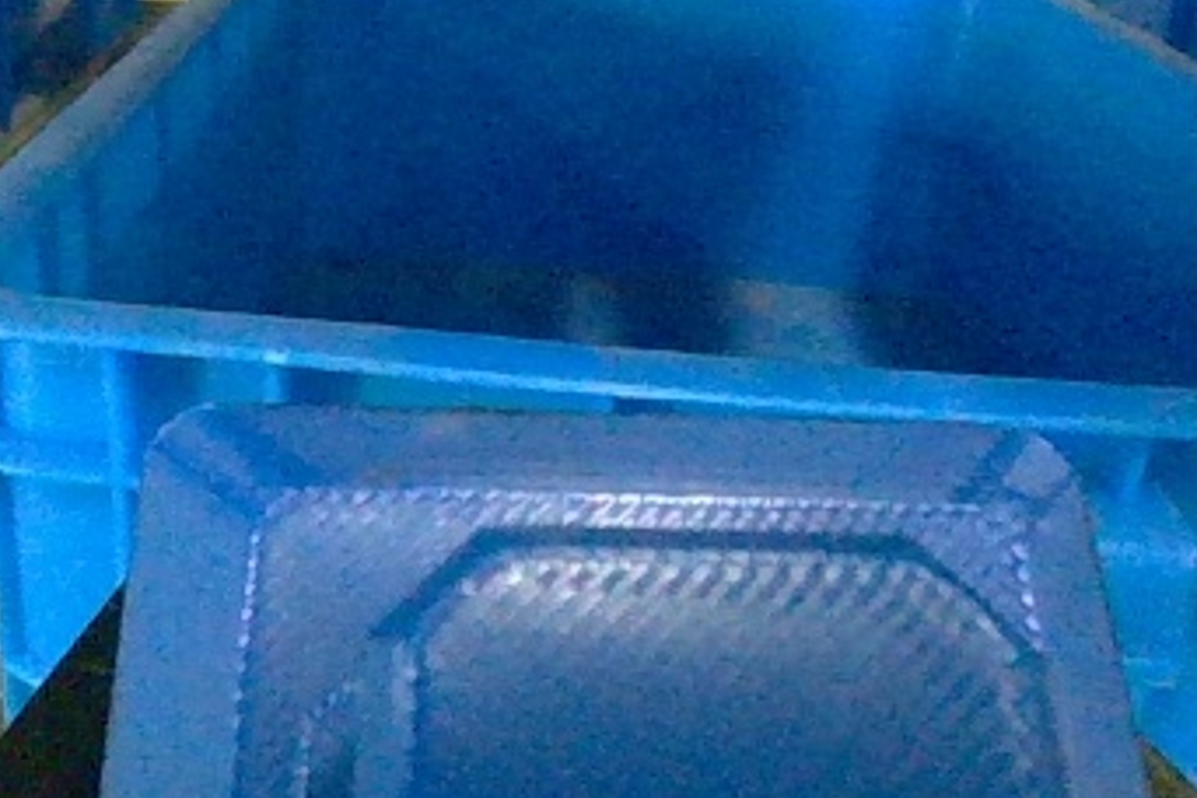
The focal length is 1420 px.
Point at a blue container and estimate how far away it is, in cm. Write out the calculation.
Location: (477, 677)
Edges: (110, 740), (1132, 740)
Apparent size = 1132 - 110 = 1022 px
True size ≈ 4.5 cm
Depth = focal length · true size / apparent size = 1420 · 4.5 / 1022 = 6.3 cm
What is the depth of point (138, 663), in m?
0.063
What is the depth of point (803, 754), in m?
0.062
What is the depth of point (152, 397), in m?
0.229
